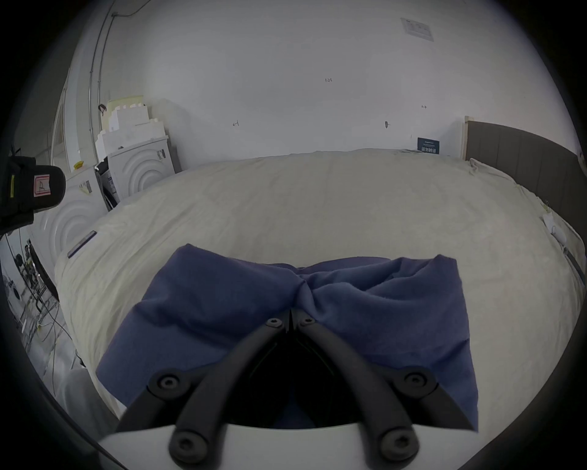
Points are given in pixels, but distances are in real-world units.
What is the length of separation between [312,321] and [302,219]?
178 millimetres

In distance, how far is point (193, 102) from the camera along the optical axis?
36.20 inches

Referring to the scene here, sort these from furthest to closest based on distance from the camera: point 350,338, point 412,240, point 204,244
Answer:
point 204,244, point 412,240, point 350,338

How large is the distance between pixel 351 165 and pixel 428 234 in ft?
1.286

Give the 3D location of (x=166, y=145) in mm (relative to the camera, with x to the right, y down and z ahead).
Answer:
(-1001, -705, 1007)

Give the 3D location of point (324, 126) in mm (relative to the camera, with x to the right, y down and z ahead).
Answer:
(185, -666, 917)

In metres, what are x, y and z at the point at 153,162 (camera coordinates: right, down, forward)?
(-1.015, -0.527, 0.917)

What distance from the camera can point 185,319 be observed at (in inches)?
4.12

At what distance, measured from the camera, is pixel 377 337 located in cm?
8.8

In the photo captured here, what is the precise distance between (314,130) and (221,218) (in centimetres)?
93.6

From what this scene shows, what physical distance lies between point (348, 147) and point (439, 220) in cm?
92.0

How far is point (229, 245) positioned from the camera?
0.214m

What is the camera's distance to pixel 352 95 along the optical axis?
77.3 cm

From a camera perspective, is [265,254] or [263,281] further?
[265,254]

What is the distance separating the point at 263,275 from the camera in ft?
0.392

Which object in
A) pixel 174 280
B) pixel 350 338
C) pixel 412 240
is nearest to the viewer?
pixel 350 338

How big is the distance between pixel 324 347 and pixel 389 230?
0.618ft

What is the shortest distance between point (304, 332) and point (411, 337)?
0.073 meters

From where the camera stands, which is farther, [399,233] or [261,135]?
[261,135]

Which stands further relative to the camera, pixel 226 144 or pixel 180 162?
pixel 180 162

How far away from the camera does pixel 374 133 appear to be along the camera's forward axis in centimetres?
87.3

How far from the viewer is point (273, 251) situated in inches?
7.76

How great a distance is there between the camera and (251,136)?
1033 mm
